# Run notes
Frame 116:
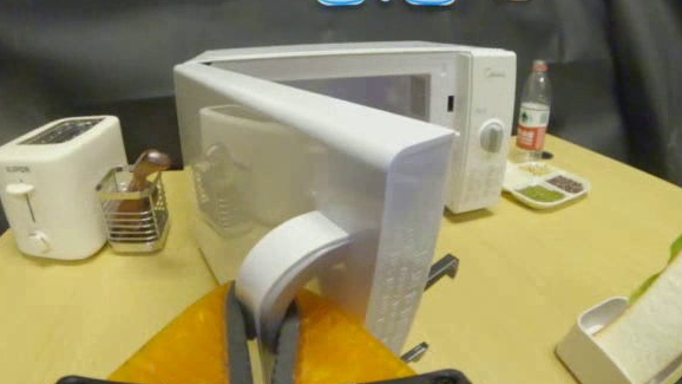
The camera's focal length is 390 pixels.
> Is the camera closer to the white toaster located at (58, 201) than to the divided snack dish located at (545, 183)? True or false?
True.
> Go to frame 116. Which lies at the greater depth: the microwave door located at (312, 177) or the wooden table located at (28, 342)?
The more distant is the wooden table.
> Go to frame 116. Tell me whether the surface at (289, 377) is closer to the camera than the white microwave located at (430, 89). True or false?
True.
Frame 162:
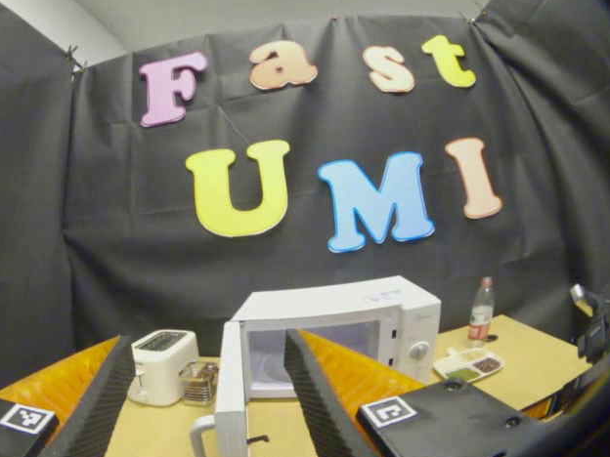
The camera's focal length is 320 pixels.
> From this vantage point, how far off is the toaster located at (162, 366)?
About 23.6 inches from the camera.
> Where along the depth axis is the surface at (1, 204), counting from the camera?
About 23.9 inches from the camera.
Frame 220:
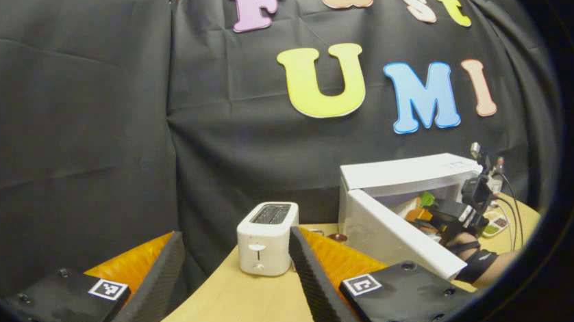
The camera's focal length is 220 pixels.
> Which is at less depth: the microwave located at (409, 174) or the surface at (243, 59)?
The microwave located at (409, 174), it seems.
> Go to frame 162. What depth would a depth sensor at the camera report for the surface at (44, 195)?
31.7 inches from the camera.
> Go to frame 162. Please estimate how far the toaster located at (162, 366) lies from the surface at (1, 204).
Best guess: 29.1 inches.
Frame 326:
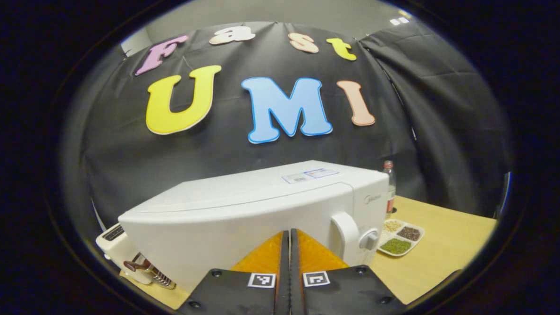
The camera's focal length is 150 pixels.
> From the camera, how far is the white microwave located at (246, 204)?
About 6.0 inches.
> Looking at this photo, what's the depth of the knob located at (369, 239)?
Estimated at 6.7 inches.
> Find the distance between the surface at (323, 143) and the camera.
Around 25.0 inches.
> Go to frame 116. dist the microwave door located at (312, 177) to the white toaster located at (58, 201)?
Around 16.3 inches.
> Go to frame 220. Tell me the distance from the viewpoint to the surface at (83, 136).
That's 16.6 inches.
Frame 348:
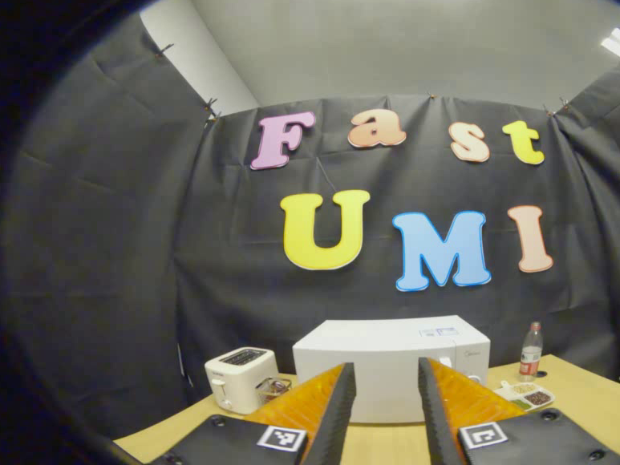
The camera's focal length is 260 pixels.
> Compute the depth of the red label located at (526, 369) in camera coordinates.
Around 18.2 inches.
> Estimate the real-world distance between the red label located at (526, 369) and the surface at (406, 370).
Best guess: 18.1 inches.
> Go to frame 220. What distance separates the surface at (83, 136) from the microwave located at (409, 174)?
Just about 36.6 inches.
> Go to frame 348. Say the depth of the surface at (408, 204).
I'd estimate 37.3 inches.
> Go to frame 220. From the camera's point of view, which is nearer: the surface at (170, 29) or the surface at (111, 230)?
It's the surface at (111, 230).
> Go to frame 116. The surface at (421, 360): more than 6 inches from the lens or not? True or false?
True.
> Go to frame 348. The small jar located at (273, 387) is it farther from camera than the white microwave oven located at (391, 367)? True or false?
True.
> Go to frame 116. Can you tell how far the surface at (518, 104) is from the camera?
That's 38.2 inches.
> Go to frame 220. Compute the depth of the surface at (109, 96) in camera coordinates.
It's 20.3 inches away.
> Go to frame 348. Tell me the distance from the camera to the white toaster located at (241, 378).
That's 22.1 inches.
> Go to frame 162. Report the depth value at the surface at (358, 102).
The depth is 42.4 inches.
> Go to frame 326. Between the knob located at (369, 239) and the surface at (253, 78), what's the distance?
Best guess: 28.2 inches.
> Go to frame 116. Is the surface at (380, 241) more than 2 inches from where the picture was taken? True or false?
True.
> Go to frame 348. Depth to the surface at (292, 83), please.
96.4 inches.
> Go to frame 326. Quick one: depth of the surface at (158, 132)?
16.9 inches from the camera.
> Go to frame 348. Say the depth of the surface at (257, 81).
95.9 inches, roughly.
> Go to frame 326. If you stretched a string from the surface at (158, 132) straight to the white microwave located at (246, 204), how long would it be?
My estimate is 21.0 inches.
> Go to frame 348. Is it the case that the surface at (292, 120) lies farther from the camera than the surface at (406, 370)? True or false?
True.
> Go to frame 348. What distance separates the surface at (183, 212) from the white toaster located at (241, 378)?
The distance is about 34.2 inches.
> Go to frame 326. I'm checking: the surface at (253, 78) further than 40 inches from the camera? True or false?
False.
